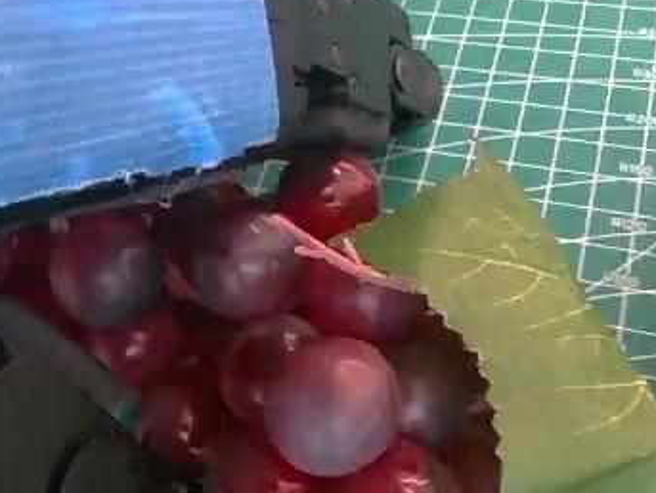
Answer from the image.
Which sits in front relative to the camera, the point at (634, 184) or the point at (29, 415)?

The point at (29, 415) is closer.

Where along the depth axis is the point at (471, 35), counting from the camera? Round it.

The depth is 9 in.

Estimate how far from the lens the point at (563, 42) is. Round it.

Maybe 8 in.

depth from camera for the point at (31, 423)
Round it.

Roughly 3 in from the viewpoint.

how far away is the point at (590, 180) from the camera in this shot
Round it.

Roughly 7 in from the viewpoint.

Estimate the distance between the camera and the point at (87, 390). Round it.

It's about 4 in away.

Please give distance of the point at (590, 180) from the point at (87, 390). Round it.

approx 5 in

So how far is the point at (563, 42) from the point at (31, 423)? Round it.

It comes to 7 in.

